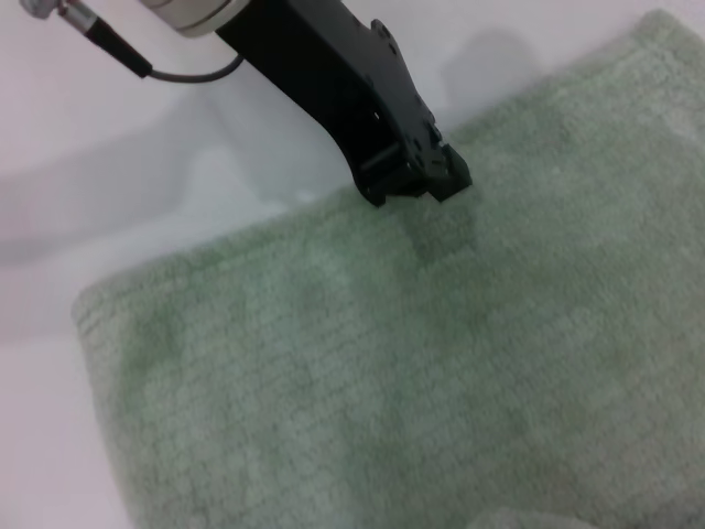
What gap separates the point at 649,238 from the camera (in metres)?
0.33

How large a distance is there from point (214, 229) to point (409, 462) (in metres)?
0.15

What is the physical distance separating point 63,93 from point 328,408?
241mm

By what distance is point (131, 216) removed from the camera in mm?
345

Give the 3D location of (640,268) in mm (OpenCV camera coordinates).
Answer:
(134, 1, 321)

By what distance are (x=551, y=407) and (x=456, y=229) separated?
0.316 ft

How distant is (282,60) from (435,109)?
13.8 cm

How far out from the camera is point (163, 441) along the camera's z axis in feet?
0.95

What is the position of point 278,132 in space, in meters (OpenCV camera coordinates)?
(-0.045, -0.073, 0.366)

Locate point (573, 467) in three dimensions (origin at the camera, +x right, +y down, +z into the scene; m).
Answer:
(0.089, 0.084, 0.281)

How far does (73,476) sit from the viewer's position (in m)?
0.29

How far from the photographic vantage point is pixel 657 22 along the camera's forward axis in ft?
1.26

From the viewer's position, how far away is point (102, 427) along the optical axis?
0.29 metres

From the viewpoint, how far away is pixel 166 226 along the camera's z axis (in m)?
0.34

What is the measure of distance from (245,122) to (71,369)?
0.16m

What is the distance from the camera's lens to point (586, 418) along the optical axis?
0.953 feet

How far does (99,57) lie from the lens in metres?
0.40

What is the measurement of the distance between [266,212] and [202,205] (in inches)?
1.33

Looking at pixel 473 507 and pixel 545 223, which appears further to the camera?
pixel 545 223

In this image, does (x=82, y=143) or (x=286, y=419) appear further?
(x=82, y=143)
